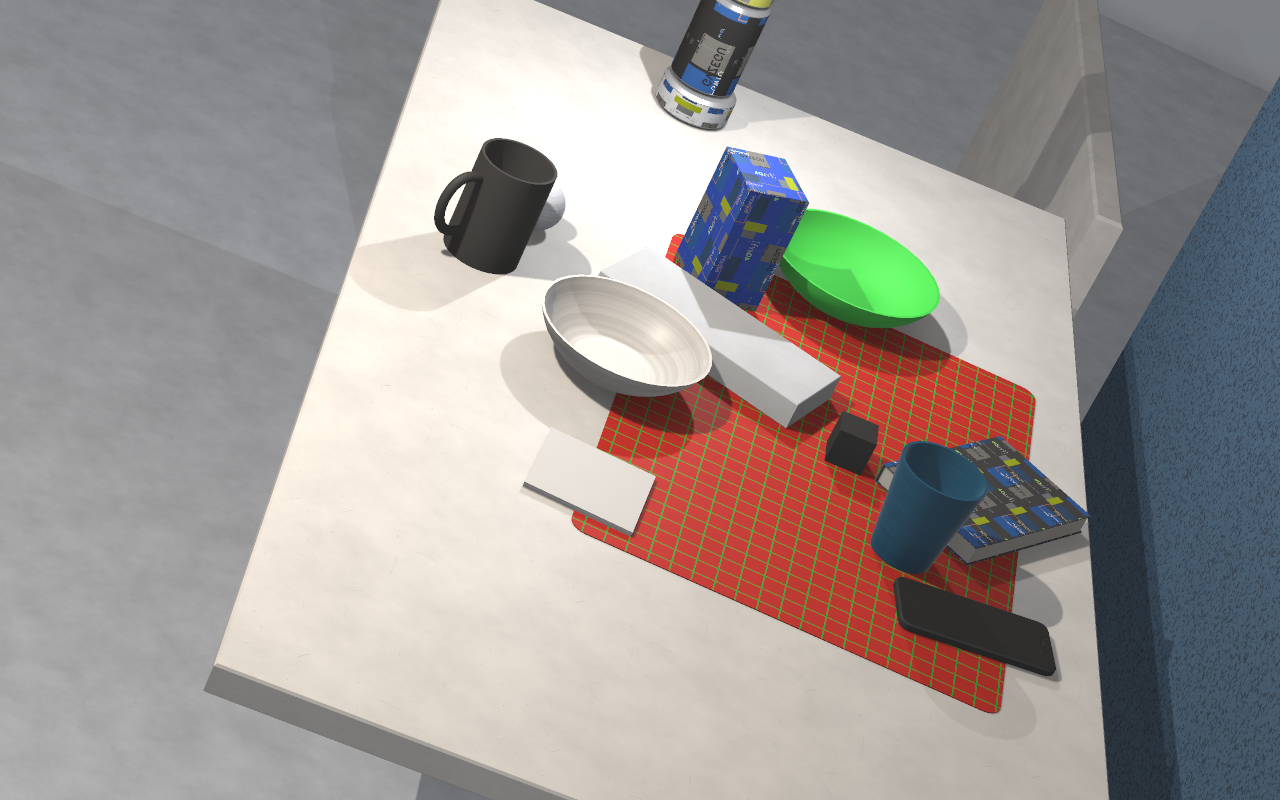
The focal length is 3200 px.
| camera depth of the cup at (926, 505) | 9.3ft |
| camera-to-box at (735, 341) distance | 10.0ft |
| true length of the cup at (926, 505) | 0.4ft |
